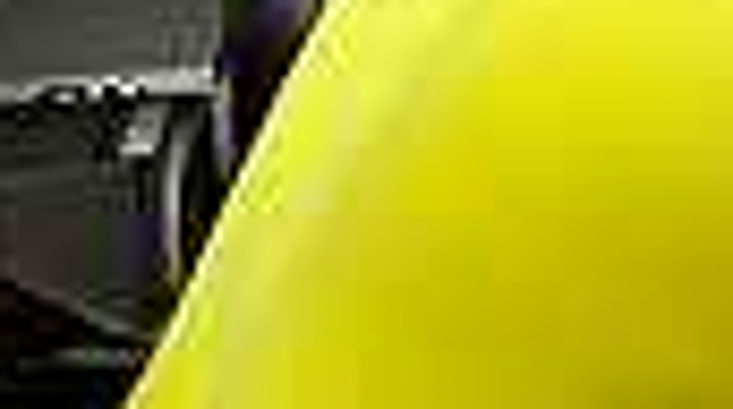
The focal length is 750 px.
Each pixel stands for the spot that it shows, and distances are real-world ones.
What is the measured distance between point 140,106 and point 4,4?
7.35 inches

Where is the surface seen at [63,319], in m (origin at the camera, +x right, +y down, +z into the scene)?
(-0.115, 0.044, 0.269)

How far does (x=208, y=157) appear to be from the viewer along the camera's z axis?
1.130 feet

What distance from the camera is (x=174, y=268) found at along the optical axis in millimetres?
304

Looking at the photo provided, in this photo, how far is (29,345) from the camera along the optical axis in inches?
10.15

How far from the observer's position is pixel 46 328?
0.867 ft

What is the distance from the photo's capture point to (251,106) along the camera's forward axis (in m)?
0.386

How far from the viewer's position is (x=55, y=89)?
436 mm

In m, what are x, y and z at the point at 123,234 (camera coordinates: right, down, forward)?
(-0.095, 0.012, 0.280)

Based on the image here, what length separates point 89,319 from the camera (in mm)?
270

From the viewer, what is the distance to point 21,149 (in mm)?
319

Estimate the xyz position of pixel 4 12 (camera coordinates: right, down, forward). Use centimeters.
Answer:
(-22.9, -12.3, 44.2)

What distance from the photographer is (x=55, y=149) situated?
316 millimetres
